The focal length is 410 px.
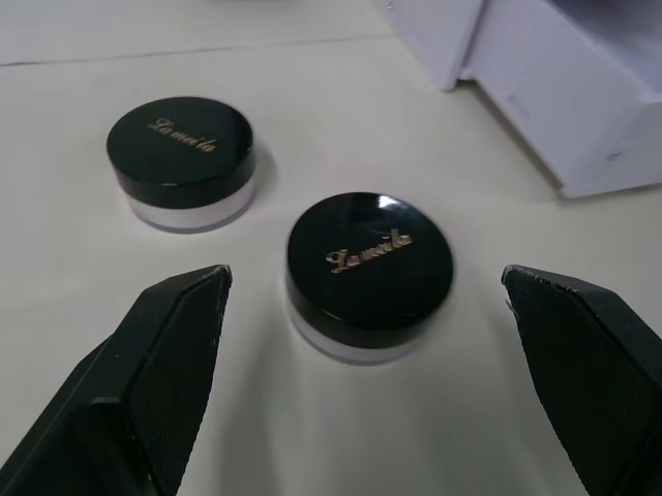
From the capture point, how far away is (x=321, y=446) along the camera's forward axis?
0.123m

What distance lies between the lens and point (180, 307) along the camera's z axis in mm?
72

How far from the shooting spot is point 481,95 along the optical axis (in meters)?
0.246

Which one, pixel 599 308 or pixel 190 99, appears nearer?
pixel 599 308

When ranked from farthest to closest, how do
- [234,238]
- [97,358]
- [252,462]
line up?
[234,238] → [252,462] → [97,358]

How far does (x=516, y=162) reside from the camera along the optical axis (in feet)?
0.699

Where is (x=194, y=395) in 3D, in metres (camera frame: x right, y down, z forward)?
(-0.025, 0.028, 0.077)

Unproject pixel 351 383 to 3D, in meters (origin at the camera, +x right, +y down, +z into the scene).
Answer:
(0.007, 0.046, 0.135)

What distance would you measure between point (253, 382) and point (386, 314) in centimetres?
4.9

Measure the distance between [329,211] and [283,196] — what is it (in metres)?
0.051

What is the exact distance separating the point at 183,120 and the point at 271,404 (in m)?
0.110

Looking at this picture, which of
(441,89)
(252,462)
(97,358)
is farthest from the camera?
(441,89)

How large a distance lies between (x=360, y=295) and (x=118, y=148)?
0.335 ft

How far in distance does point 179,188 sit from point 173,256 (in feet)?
0.097

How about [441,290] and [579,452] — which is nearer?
[579,452]

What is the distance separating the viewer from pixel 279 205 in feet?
0.581

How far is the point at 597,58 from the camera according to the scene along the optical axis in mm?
160

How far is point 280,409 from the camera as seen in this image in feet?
0.417

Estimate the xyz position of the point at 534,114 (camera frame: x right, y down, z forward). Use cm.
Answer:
(9.7, -6.2, 19.2)

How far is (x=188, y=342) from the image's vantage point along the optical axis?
2.92 inches

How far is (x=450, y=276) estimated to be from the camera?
0.123 meters
